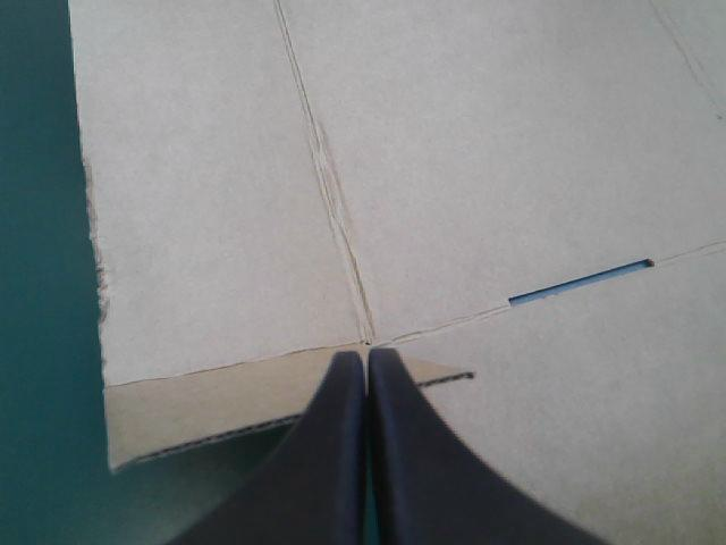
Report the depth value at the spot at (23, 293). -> 0.253 m
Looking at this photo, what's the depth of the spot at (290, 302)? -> 0.239 m
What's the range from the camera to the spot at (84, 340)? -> 0.242 m
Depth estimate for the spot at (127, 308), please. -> 0.245 m
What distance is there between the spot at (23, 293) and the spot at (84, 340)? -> 0.039 m
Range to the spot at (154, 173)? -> 0.268 m
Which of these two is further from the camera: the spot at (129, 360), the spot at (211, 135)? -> the spot at (211, 135)
